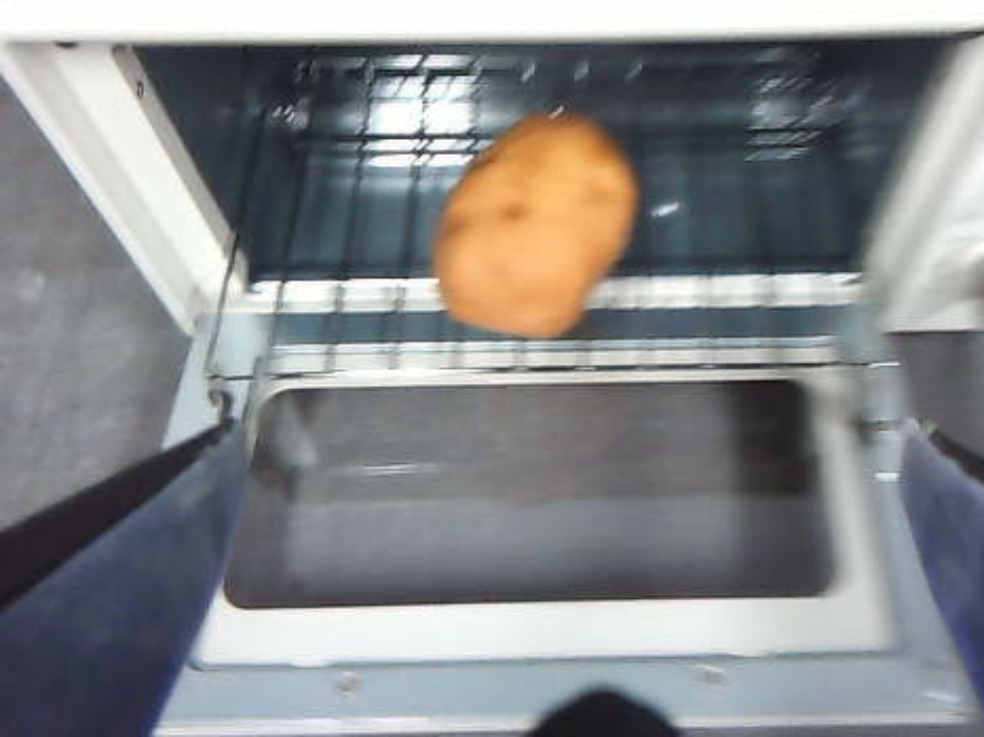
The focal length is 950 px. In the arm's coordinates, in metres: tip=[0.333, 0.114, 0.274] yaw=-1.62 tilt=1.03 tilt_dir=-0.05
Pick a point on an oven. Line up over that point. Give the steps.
Oven: pixel (455, 495)
Going straight down, the gripper lands: below the image
Error right in the image: about -0.053 m
Error up in the image: about 0.103 m
Image right, in the arm's axes = (cos(yaw), sin(yaw)) = (cos(-1.62), sin(-1.62)) = (-0.049, -0.999)
Image up, in the arm's axes = (-sin(yaw), cos(yaw)) = (0.999, -0.049)
Move = error right * image right + error up * image up = -0.053 * (-0.049, -0.999) + 0.103 * (0.999, -0.049) = (0.105, 0.048) m
New position = tip + move = (0.333, 0.114) + (0.105, 0.048) = (0.438, 0.162) m
Length of the move = sqrt(0.105^2 + 0.048^2) = 0.115 m
Already lined up (within 0.02 m)? 0.115 >= 0.02, so no
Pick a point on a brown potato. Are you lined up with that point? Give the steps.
Brown potato: pixel (539, 216)
Going straight down, the gripper lands: below the image
Error right in the image: about -0.016 m
Error up in the image: about 0.142 m
Image right, in the arm's axes = (cos(yaw), sin(yaw)) = (cos(-1.62), sin(-1.62)) = (-0.049, -0.999)
Image up, in the arm's axes = (-sin(yaw), cos(yaw)) = (0.999, -0.049)
Move = error right * image right + error up * image up = -0.016 * (-0.049, -0.999) + 0.142 * (0.999, -0.049) = (0.143, 0.009) m
New position = tip + move = (0.333, 0.114) + (0.143, 0.009) = (0.476, 0.123) m
Length of the move = sqrt(0.143^2 + 0.009^2) = 0.143 m
Lined up (within 0.02 m)? 0.143 >= 0.02, so no
